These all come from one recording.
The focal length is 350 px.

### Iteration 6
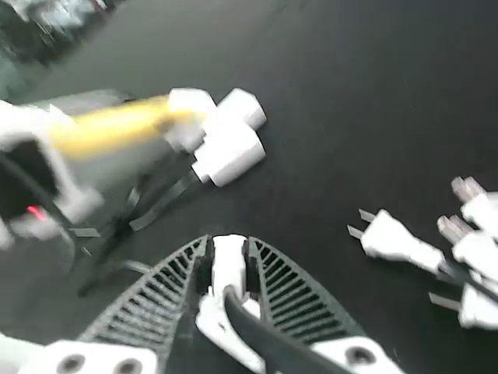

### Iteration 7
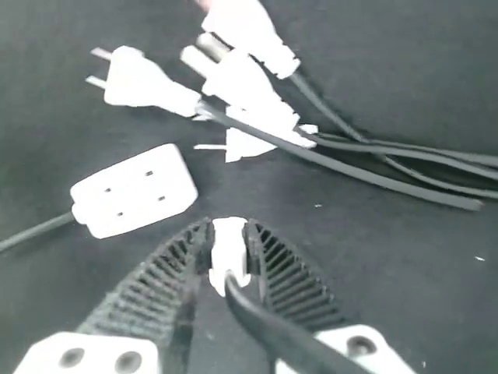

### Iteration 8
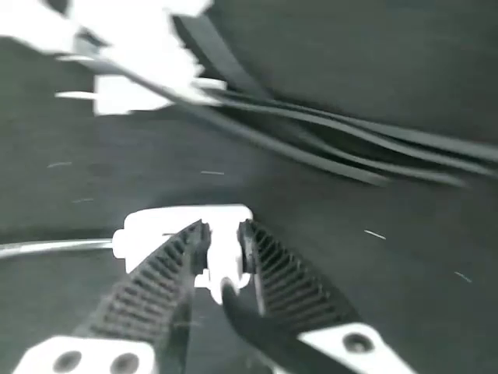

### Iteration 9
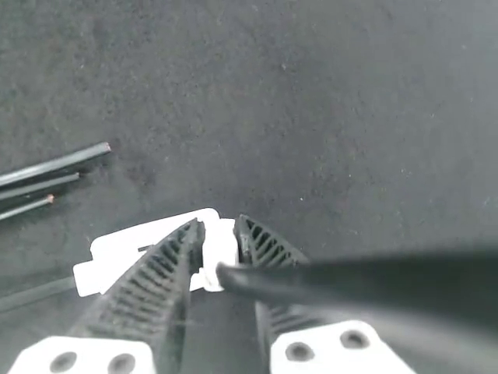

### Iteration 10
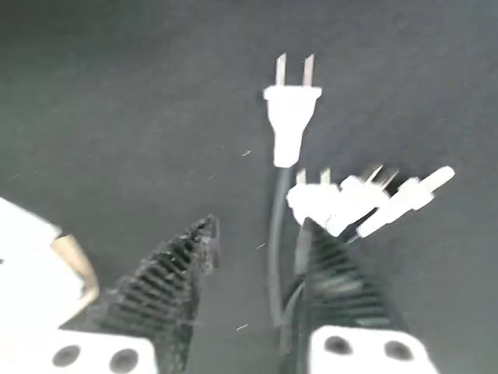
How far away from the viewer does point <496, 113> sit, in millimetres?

181

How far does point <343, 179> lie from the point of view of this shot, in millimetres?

199

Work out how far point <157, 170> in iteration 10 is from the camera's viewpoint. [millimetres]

197

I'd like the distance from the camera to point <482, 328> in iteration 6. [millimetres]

163

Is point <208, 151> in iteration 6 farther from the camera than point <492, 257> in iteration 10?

Yes

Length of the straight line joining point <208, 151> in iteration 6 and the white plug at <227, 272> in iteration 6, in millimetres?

175

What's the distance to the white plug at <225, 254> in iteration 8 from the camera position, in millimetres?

123

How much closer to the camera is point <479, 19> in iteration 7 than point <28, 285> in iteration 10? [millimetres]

70

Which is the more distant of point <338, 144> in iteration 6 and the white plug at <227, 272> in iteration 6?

point <338, 144> in iteration 6

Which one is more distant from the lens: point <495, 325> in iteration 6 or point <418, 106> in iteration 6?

point <418, 106> in iteration 6

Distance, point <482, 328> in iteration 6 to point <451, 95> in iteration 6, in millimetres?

145

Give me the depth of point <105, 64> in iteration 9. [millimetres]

151

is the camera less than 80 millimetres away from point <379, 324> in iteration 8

No

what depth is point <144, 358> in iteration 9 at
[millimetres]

72

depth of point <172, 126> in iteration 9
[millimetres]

155

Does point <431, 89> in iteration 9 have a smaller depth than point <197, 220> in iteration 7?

No

